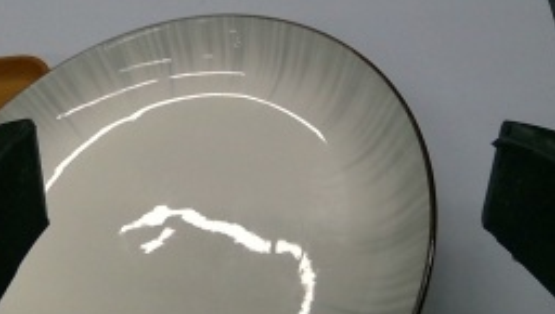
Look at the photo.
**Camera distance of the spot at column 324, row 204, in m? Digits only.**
0.166

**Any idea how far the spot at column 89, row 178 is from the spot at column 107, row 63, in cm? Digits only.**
5.3

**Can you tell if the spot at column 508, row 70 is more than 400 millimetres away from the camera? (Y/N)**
N.

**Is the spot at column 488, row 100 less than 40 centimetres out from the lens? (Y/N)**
Y.

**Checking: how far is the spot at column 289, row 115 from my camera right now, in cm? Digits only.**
18.5

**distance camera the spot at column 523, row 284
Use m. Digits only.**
0.148

